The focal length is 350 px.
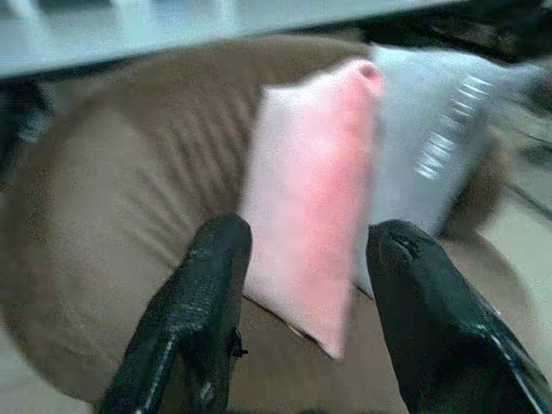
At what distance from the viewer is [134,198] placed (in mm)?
533

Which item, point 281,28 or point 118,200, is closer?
point 118,200

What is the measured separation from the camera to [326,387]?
0.49m

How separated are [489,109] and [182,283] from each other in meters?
0.54

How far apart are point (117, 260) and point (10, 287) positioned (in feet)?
0.40

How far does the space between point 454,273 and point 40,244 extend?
1.638 ft

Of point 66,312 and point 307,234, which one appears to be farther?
point 307,234

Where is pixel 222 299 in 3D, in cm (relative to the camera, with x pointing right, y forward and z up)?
(-1.0, 6.5, -1.7)

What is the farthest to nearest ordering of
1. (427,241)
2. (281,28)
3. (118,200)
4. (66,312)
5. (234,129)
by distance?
1. (281,28)
2. (234,129)
3. (118,200)
4. (66,312)
5. (427,241)

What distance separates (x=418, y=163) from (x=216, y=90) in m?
0.37

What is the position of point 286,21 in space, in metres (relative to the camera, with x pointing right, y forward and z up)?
(0.018, 0.831, 0.441)

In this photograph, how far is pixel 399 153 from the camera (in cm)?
53.4

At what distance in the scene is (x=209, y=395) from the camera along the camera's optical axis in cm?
6.5

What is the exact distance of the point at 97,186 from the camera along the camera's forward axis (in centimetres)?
49.5

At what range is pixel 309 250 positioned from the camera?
1.742 feet

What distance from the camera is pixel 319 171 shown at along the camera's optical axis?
51.9 centimetres

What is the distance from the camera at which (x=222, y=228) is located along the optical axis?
0.08 metres

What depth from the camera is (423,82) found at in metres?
0.53

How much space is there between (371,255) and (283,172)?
0.45 meters

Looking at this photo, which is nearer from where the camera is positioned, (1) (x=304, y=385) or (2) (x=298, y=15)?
(1) (x=304, y=385)

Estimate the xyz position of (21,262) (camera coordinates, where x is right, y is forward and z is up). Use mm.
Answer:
(-319, 431, -69)

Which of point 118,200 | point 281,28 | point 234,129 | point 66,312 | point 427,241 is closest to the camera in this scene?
point 427,241

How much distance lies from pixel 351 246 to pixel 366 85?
0.801ft
